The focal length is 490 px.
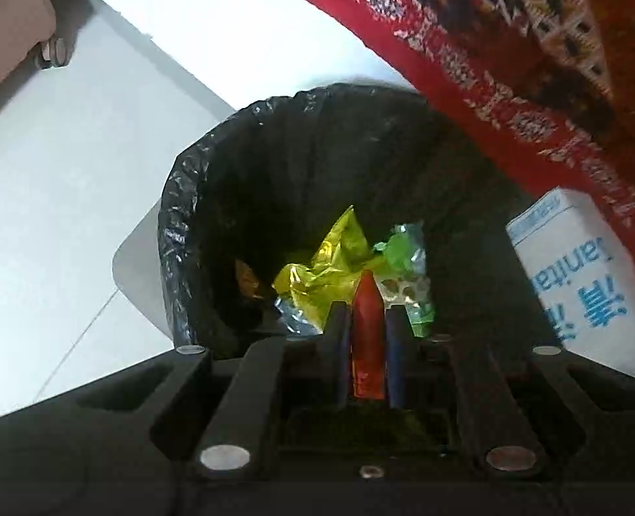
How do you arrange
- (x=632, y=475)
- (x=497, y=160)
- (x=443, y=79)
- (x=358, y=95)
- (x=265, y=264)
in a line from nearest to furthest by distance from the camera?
(x=632, y=475), (x=443, y=79), (x=497, y=160), (x=358, y=95), (x=265, y=264)

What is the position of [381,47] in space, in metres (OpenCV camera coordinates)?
(0.037, -0.125, 0.271)

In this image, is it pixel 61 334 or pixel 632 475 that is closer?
pixel 632 475

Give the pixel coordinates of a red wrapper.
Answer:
(367, 342)

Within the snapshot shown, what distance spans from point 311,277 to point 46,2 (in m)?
0.619

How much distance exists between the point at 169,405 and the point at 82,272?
70.0 centimetres

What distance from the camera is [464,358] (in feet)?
0.306

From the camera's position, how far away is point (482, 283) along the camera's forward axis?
405 millimetres

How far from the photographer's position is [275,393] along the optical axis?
8.2 cm

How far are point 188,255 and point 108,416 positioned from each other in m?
0.240

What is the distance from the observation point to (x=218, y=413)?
2.97 inches

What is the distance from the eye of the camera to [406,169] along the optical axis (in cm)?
40.5

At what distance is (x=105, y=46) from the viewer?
0.738 meters

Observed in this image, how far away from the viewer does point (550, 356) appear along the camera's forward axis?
0.089 m

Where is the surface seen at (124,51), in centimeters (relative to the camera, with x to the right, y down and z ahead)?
(-34.0, -33.9, 73.9)

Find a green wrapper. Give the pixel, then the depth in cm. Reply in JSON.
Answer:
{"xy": [406, 247], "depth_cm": 44.6}

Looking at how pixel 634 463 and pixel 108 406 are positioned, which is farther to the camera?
pixel 108 406

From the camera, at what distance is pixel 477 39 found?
0.694ft

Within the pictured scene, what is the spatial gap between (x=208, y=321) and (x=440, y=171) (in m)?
0.227

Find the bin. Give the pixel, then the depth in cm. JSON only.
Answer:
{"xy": [217, 204], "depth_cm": 33.4}
